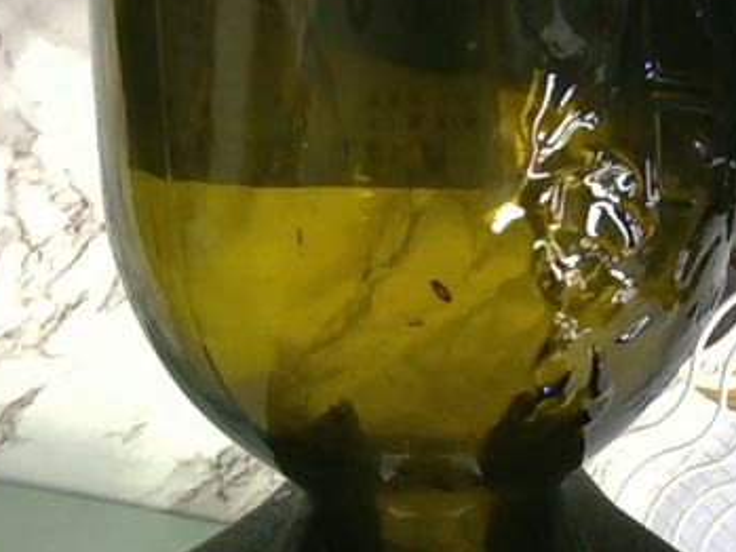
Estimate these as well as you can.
Less than 140 millimetres from the camera: is that where the spot at [448, 340] is? Reply YES or NO. -> YES
Depth to the spot at [79, 460], please. Give it in millimetres. -> I'd estimate 379 millimetres.
What is the distance between the camera and the spot at [228, 306]? Give it in millimetres. -> The depth is 80 millimetres.
Which is more close to camera, the spot at [85, 468] or the spot at [427, 481]? -> The spot at [427, 481] is in front.
